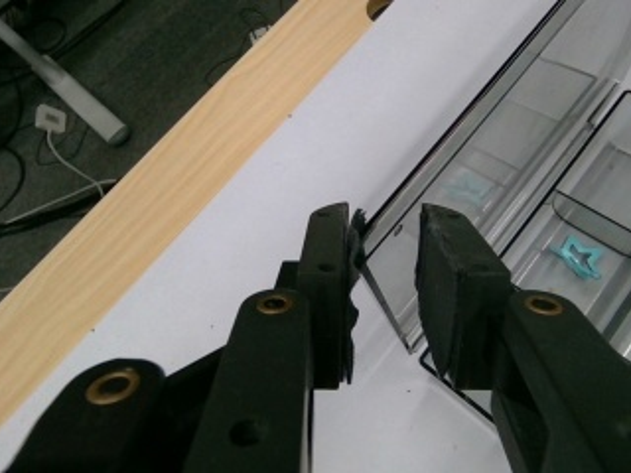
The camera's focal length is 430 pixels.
Which is at less depth: point (600,373) or point (545,270)?
Point (600,373).

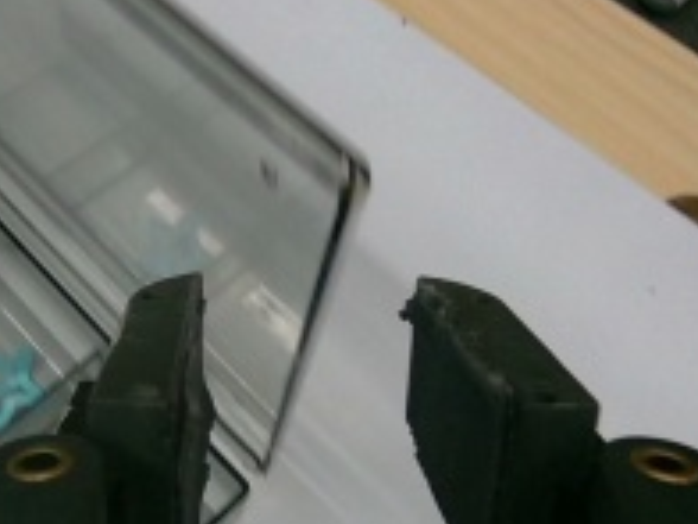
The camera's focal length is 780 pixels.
Which is at less depth: point (507,197) or point (436,365)?
Point (436,365).

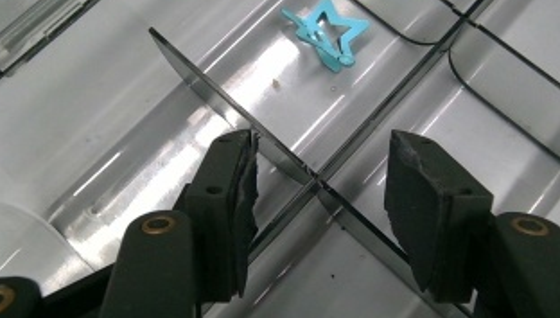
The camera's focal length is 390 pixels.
Which is at less depth: point (280,187) or point (180,212)?
Point (180,212).

